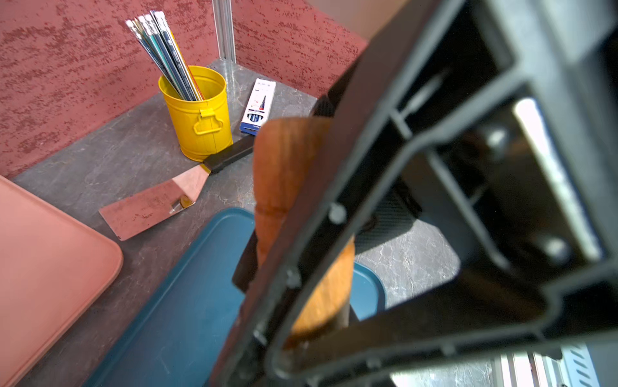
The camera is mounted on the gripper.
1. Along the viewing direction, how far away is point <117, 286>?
10.3in
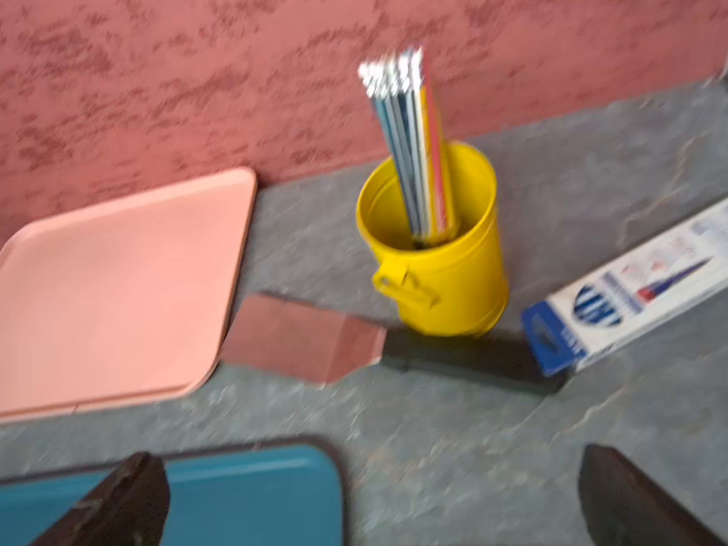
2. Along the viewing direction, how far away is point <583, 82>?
17.6in
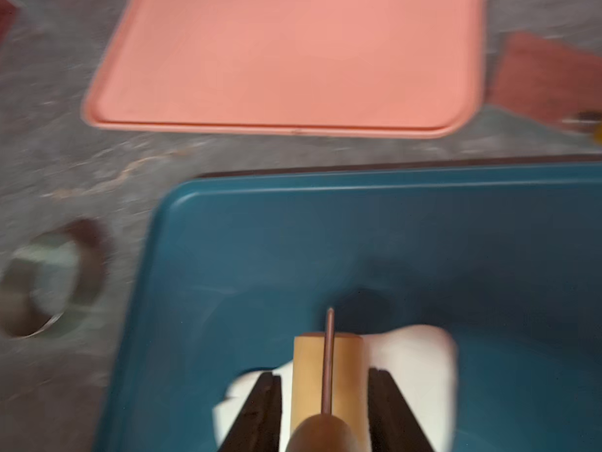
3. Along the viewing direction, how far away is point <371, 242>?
8.8in
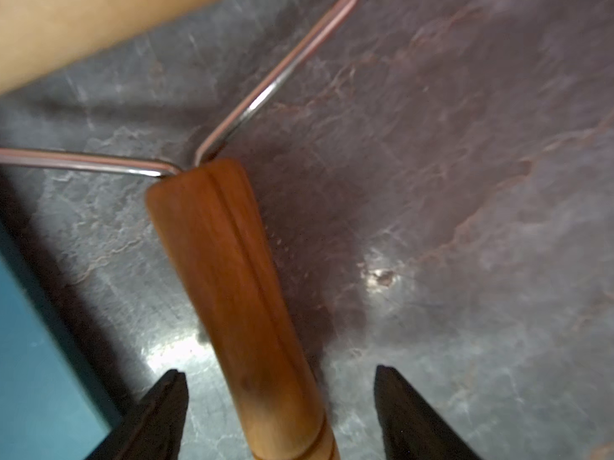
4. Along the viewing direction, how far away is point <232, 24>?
3.1in
